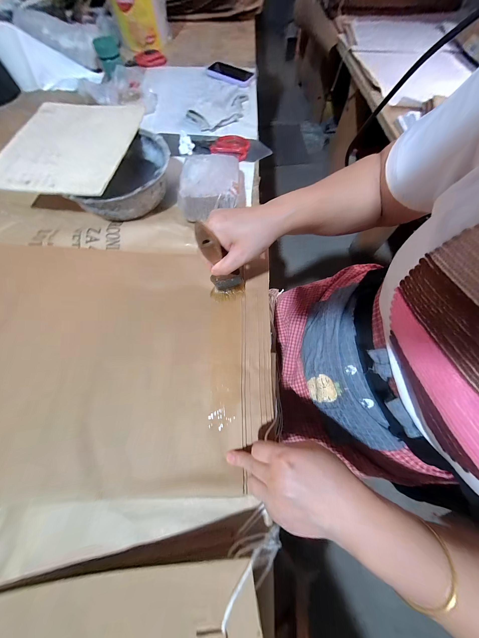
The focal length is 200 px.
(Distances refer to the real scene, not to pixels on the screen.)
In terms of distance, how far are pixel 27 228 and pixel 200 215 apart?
0.372 m

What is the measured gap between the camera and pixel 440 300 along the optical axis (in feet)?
0.505

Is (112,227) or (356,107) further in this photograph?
(356,107)

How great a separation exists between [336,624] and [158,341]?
3.813ft

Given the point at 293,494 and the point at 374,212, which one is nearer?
the point at 293,494

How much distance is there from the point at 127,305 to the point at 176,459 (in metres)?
0.236

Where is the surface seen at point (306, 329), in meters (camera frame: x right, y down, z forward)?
(0.122, 0.019, 0.367)

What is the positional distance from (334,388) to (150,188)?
1.542 ft

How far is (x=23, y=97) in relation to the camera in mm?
657

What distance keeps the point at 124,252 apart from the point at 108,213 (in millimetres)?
90

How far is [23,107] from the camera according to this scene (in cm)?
66.1

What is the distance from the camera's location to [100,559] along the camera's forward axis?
22.7 cm

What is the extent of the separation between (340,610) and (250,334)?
3.775ft

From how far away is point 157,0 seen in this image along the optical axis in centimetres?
72.4

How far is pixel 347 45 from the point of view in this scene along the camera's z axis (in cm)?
110.6

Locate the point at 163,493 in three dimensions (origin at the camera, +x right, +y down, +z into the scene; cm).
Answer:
(-9.1, 20.9, 24.2)

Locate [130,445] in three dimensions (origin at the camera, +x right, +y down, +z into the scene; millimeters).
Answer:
(-137, 159, 253)

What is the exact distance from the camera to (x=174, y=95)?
0.628 metres

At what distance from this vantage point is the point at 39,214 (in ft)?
1.448

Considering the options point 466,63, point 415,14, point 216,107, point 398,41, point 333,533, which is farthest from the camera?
point 415,14

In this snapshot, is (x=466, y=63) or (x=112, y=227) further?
(x=466, y=63)

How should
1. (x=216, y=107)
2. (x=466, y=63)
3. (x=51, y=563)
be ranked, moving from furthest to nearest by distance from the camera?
(x=466, y=63), (x=216, y=107), (x=51, y=563)

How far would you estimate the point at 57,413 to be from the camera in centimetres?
25.6
